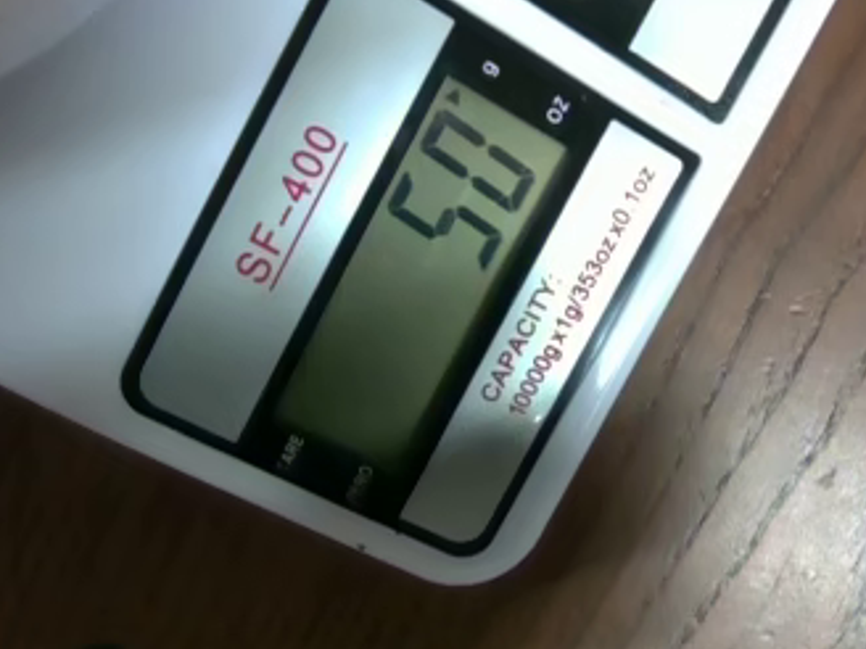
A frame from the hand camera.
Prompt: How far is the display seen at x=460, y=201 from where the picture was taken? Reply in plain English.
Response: Around 12.1 cm.

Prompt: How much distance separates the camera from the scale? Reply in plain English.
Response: It's roughly 11.8 cm from the lens.

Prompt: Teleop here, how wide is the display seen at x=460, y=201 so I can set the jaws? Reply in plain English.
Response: 1.9 cm

